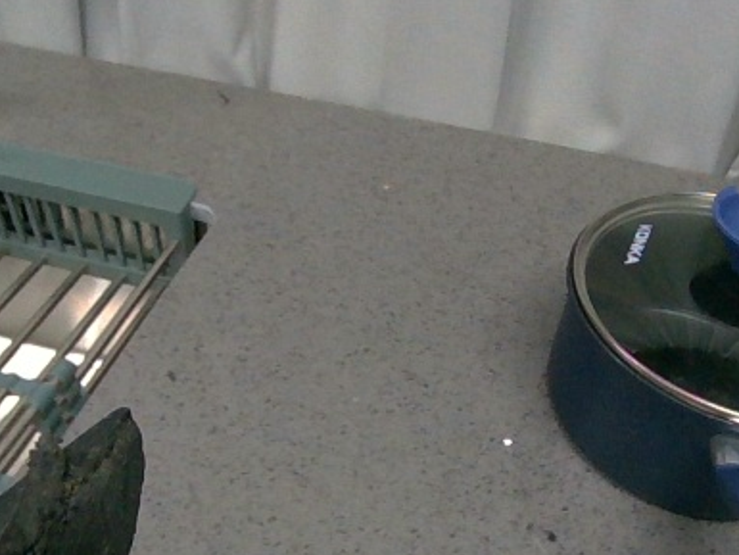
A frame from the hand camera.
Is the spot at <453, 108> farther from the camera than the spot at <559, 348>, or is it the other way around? the spot at <453, 108>
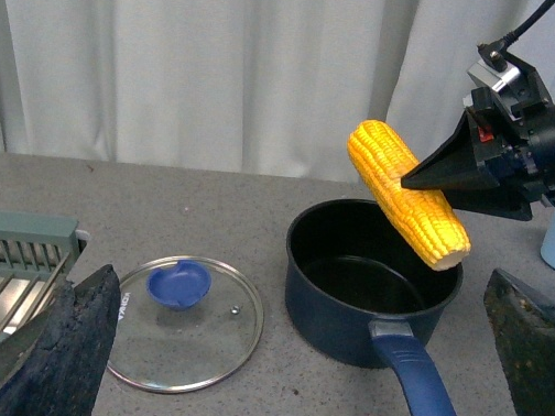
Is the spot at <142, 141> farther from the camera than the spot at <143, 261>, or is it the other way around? the spot at <142, 141>
